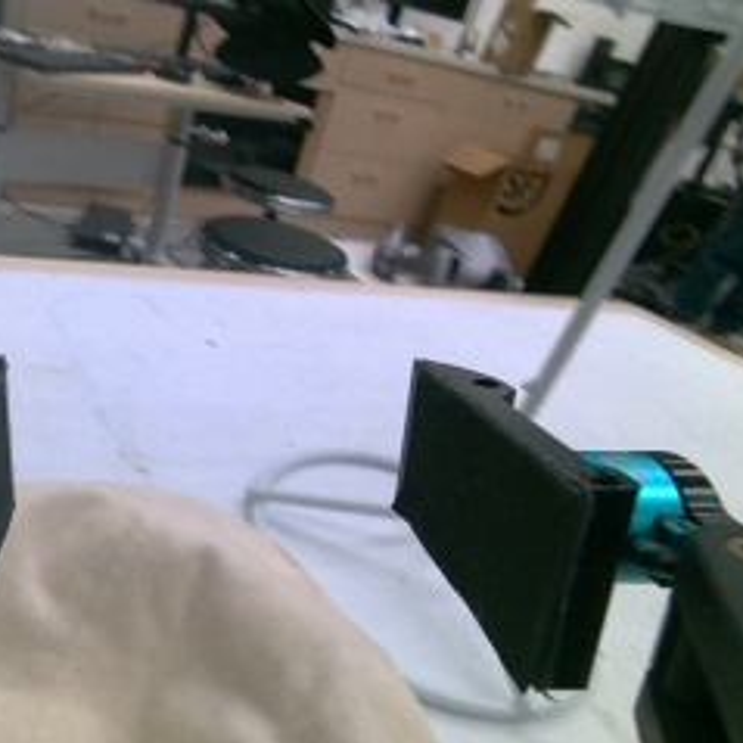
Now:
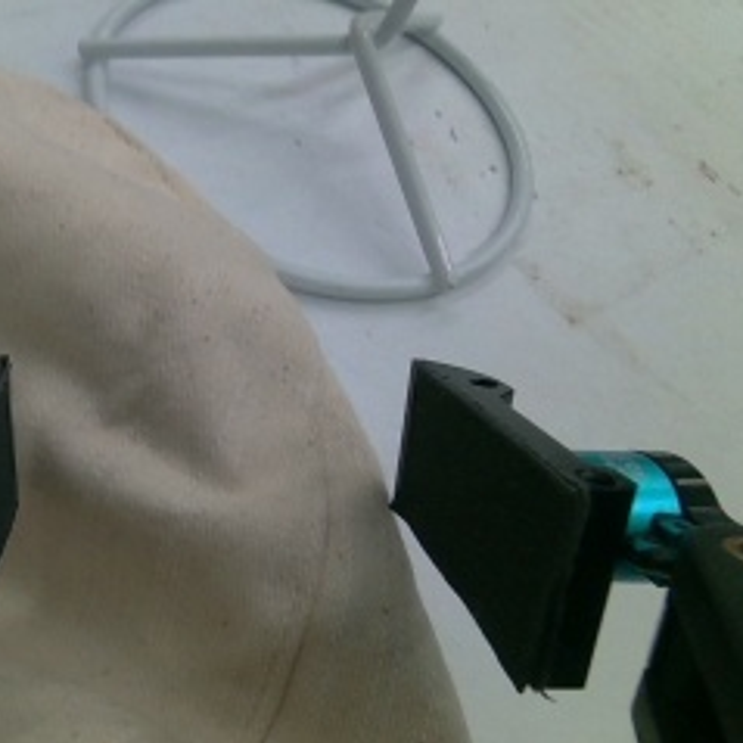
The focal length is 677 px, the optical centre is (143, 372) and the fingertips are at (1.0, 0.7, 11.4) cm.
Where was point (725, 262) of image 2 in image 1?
out of view
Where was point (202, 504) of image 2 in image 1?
out of view
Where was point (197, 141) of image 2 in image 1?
[327, 568]
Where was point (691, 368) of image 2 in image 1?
out of view
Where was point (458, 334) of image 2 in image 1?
out of view
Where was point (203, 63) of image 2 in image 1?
[331, 513]
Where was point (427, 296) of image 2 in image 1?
[515, 721]
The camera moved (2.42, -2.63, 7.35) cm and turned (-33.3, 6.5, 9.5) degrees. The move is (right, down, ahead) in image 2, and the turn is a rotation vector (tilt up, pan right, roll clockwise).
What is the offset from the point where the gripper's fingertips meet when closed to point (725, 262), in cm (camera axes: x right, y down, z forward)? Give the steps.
Match in image 1: out of view, so can't triangulate
Estimated depth ≈ 20.4 cm
Right of the camera ≈ 17.8 cm
Down from the camera ≈ -3.4 cm
From the fingertips = (right, down, depth) − fingertips = (17.8, -3.4, 20.4) − (1.0, 0.7, 11.4) = (16.8, -4.1, 9.0) cm
Between the fingers? no
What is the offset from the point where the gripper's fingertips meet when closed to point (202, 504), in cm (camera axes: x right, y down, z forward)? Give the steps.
Match in image 1: out of view, so can't triangulate
Estimated depth ≈ 8.8 cm
Right of the camera = (x − centre x) × depth ÷ focal length = (202 − 143) × 8.8 ÷ 677 = 0.8 cm
Down from the camera = (y − centre y) × depth ÷ focal length = (504 − 372) × 8.8 ÷ 677 = 1.7 cm
From the fingertips = (right, down, depth) − fingertips = (0.8, 1.7, 8.8) − (1.0, 0.7, 11.4) = (-0.2, 1.0, -2.6) cm
Between the fingers? maybe
